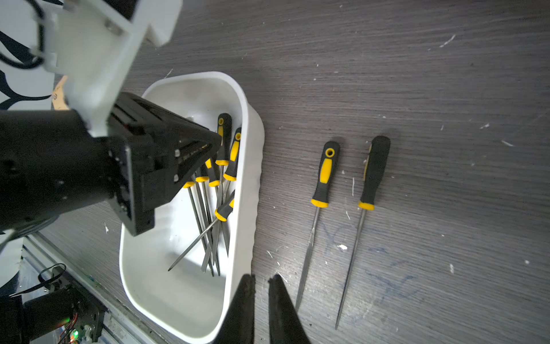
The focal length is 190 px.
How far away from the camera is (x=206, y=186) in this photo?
258 mm

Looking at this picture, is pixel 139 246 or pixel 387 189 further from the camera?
pixel 139 246

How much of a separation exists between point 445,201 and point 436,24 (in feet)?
0.456

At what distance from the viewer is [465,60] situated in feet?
0.505

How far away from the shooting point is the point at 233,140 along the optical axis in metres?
0.223

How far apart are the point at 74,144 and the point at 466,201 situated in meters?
0.267

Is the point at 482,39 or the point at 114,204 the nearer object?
the point at 114,204

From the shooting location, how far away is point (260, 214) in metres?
0.229

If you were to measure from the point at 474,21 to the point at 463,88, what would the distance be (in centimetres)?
5.0

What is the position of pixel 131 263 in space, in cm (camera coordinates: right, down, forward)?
(-16.5, 10.4, 23.7)

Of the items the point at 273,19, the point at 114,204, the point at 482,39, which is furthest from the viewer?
the point at 273,19

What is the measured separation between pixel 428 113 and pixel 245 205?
175 mm

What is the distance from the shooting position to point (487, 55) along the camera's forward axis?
0.486ft

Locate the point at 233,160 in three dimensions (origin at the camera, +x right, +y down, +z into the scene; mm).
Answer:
(-37, -13, 221)

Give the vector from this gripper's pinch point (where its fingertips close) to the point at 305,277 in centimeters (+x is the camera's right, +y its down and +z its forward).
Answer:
(4.1, 5.2, 10.7)

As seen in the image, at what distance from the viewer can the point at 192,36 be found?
294 millimetres

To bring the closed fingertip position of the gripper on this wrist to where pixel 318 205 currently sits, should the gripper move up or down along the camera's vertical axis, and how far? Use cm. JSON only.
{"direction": "up", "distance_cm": 2.1}

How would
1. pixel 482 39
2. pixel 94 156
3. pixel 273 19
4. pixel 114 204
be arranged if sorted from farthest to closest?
pixel 273 19 > pixel 482 39 > pixel 114 204 > pixel 94 156

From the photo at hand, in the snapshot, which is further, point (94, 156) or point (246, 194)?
point (246, 194)

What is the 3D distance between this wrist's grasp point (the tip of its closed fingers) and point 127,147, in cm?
9.6

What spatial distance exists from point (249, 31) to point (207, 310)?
32.1cm

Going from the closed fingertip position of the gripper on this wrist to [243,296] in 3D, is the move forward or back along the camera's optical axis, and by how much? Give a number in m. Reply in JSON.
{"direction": "back", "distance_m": 0.019}

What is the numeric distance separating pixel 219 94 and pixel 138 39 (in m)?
0.109

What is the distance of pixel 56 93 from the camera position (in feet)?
1.232

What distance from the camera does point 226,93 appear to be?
7.81 inches

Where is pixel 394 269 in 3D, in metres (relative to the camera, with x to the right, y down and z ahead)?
(0.114, 0.079, 0.170)

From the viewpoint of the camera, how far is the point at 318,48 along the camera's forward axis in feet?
0.680
